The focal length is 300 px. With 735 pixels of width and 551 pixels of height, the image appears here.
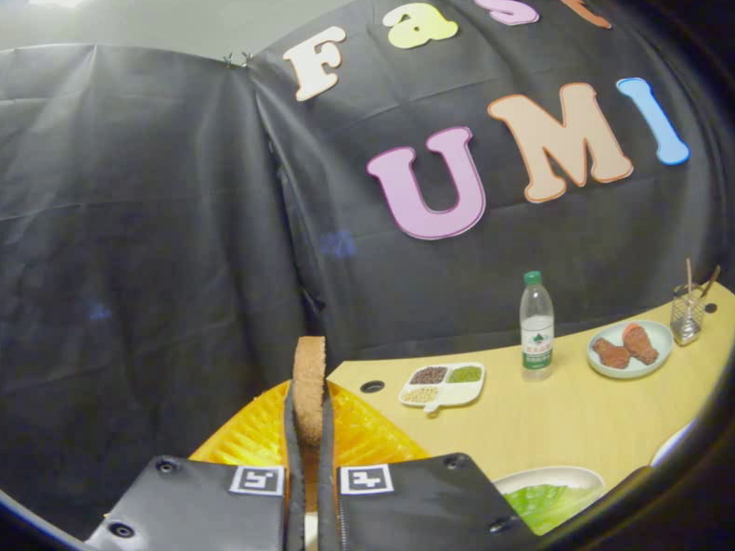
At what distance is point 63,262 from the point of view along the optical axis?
0.41 metres

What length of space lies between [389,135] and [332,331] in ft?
2.53

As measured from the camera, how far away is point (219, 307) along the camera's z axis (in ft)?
2.46

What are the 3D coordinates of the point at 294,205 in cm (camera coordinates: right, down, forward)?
(-25.7, -29.1, 104.7)

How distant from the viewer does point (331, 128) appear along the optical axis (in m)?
0.98

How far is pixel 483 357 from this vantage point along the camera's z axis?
0.67 metres

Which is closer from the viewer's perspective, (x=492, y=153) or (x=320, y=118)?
(x=492, y=153)

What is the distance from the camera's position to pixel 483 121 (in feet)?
2.43

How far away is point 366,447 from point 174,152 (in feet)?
3.27

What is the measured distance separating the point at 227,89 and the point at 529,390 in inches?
61.20

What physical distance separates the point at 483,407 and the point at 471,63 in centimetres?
105.9

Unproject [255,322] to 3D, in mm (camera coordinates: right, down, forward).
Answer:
(-329, 164, 856)

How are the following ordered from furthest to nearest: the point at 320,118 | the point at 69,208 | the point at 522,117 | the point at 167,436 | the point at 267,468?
the point at 320,118 → the point at 522,117 → the point at 167,436 → the point at 69,208 → the point at 267,468

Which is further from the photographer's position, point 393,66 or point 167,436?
point 393,66

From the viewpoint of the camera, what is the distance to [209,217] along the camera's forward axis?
78.8 centimetres

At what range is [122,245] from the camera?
552 millimetres

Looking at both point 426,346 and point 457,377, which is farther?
point 426,346

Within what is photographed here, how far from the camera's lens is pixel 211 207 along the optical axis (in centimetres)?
80.1

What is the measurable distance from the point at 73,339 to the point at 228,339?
42.0 cm

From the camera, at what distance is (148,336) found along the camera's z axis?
56.2 cm

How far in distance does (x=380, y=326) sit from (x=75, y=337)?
2.890 ft

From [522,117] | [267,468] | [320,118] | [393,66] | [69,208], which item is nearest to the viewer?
[267,468]

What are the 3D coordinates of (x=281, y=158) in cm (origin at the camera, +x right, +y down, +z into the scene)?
(-31.6, -52.0, 105.7)
